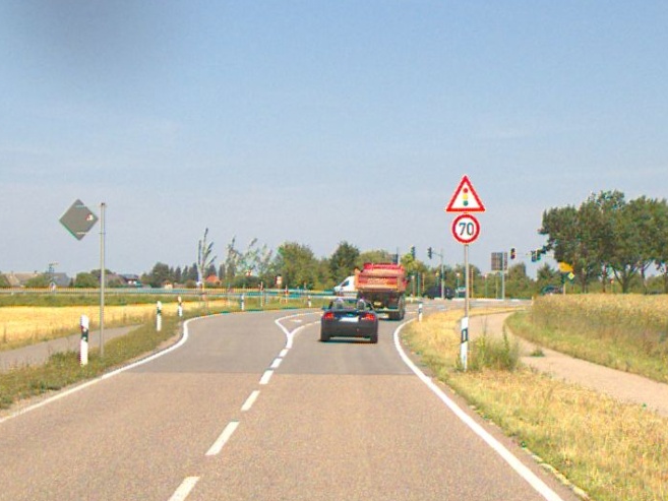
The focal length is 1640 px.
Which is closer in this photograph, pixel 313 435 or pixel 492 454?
pixel 492 454

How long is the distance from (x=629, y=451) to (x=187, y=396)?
9.07 metres

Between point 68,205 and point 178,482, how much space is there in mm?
22053

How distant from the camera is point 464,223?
3347 cm

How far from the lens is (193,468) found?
13973 millimetres

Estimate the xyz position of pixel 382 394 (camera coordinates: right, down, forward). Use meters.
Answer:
(0.72, 2.03, 24.10)

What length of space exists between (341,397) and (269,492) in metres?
11.0

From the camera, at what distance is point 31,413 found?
20417mm

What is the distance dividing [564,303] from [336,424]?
5293cm

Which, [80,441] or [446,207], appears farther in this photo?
[446,207]

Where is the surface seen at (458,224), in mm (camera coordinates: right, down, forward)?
(2525, -510, 33473)

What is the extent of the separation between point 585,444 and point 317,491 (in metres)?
4.67

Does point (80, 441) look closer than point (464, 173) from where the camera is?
Yes

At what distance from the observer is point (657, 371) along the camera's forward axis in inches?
1452

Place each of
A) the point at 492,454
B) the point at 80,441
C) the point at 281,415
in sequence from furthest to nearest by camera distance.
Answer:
the point at 281,415, the point at 80,441, the point at 492,454

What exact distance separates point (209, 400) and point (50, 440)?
5.90 meters

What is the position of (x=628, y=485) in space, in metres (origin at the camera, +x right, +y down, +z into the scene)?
(2.32, 1.77, 12.86)

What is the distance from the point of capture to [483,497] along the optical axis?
12.2 m

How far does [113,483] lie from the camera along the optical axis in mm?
12964

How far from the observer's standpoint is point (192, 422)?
19.0 meters

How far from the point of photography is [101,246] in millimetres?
34310

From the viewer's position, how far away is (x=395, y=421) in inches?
753

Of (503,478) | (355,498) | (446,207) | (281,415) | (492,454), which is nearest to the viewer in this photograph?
(355,498)
